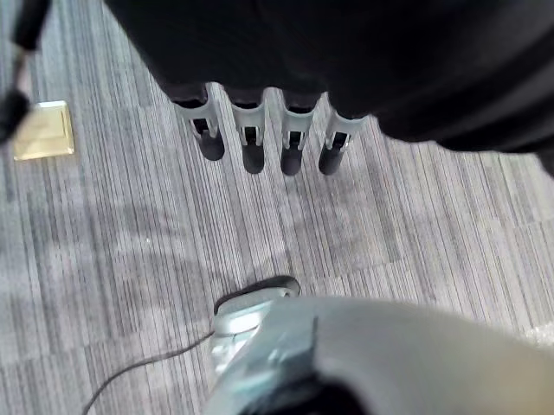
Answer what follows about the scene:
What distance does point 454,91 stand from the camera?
0.219 ft

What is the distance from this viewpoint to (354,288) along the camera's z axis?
61.7 cm

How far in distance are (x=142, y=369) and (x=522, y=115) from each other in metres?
0.65

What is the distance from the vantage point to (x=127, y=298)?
0.55 m

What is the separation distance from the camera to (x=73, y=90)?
587mm

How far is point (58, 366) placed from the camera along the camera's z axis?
0.50 metres

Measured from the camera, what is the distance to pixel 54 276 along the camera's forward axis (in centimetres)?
52.5

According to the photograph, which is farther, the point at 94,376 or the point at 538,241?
the point at 538,241

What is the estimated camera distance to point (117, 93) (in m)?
0.60

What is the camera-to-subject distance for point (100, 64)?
0.60m

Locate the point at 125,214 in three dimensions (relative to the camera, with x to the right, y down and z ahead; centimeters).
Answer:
(-33.2, -1.8, 57.0)

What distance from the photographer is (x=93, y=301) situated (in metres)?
0.54

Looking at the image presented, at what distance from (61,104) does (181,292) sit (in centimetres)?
47.9

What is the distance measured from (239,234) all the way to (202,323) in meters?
0.20

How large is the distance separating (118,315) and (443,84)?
0.64 m

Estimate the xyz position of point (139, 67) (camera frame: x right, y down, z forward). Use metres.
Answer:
(-0.329, -0.357, 0.619)

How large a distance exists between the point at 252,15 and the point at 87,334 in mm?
644

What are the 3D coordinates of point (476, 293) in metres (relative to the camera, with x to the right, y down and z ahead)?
(0.464, 0.169, 0.655)

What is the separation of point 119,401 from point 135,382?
38mm
